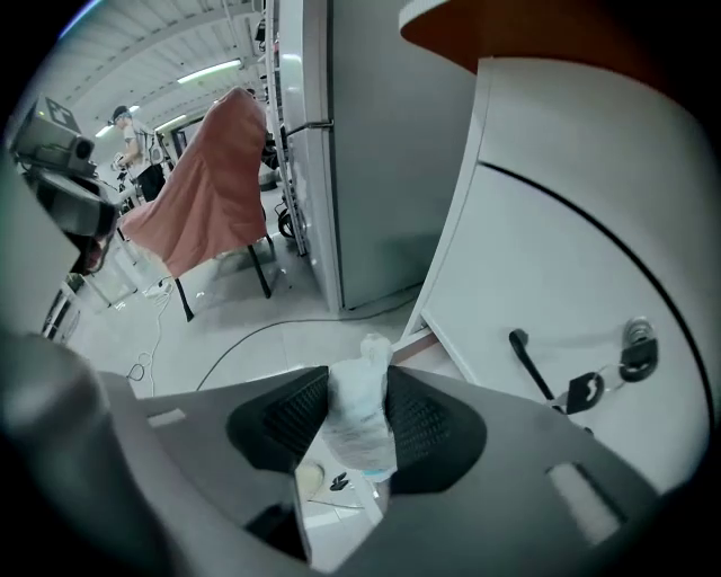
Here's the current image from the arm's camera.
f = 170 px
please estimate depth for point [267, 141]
I'd say 64.1 cm.
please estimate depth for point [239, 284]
I'd say 94.9 cm.
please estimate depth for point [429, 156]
I'd say 42.1 cm.
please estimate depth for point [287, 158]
I'd say 71.2 cm.
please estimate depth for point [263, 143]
I'd say 57.9 cm.
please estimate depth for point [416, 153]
I'd say 40.0 cm.
